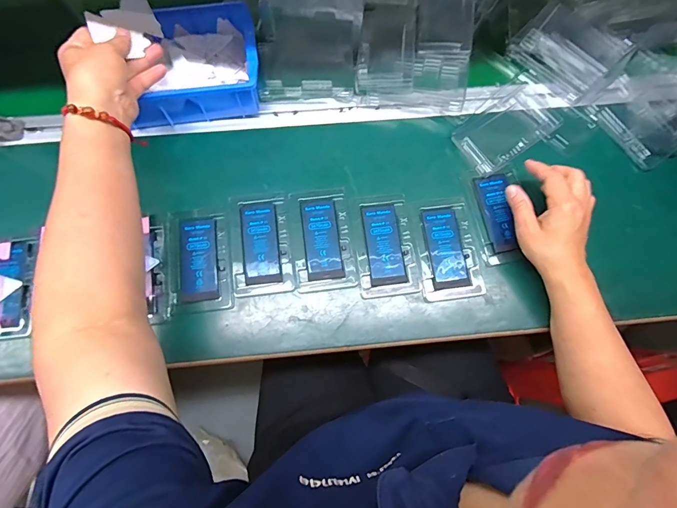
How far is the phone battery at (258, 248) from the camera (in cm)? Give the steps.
Edge pixels: (256, 202), (264, 283)
True span ≈ 10.0 cm
Span in pixels = √((264 - 256)² + (283 - 202)²) = 81 px
Focal length ≈ 370 px
Distance from the camera = focal length · true span / span in pixels = 370 · 10.0 / 81 = 45.7 cm
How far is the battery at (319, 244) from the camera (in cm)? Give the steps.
Edge pixels: (316, 198), (327, 279)
True span ≈ 10.1 cm
Span in pixels = √((327 - 316)² + (279 - 198)²) = 82 px
Distance from the camera = focal length · true span / span in pixels = 370 · 10.1 / 82 = 45.6 cm
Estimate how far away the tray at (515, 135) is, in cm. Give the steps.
Edge pixels: (470, 165), (558, 98)
True span ≈ 14.8 cm
Span in pixels = √((558 - 470)² + (165 - 98)²) = 111 px
Distance from the camera = focal length · true span / span in pixels = 370 · 14.8 / 111 = 49.3 cm
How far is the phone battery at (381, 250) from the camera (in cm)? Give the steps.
Edge pixels: (378, 204), (390, 284)
True span ≈ 10.1 cm
Span in pixels = √((390 - 378)² + (284 - 204)²) = 81 px
Distance from the camera = focal length · true span / span in pixels = 370 · 10.1 / 81 = 46.1 cm
